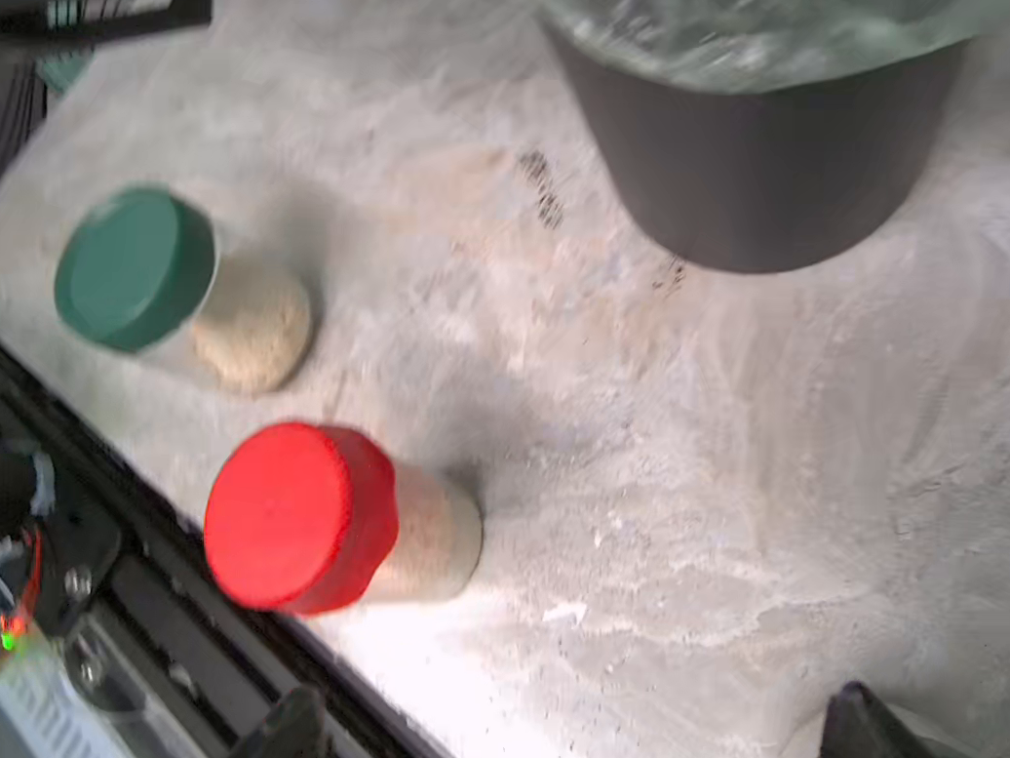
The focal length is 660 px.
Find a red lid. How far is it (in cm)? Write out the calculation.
Position in the image: (299, 508)
Endpoints: (206, 508), (397, 528)
Span in the image = sqrt((397 - 206)^2 + (528 - 508)^2) = 192 px
Physical span: about 7.6 cm
Depth = focal length * physical span / span in the image = 660 * 7.6 / 192 = 26.1 cm
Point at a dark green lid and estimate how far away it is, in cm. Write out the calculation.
Position in the image: (136, 264)
Endpoints: (74, 233), (196, 306)
Span in the image = sqrt((196 - 74)^2 + (306 - 233)^2) = 142 px
Physical span: about 7.5 cm
Depth = focal length * physical span / span in the image = 660 * 7.5 / 142 = 34.9 cm
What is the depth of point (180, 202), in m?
0.334
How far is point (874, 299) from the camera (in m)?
0.334
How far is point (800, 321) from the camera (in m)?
0.341
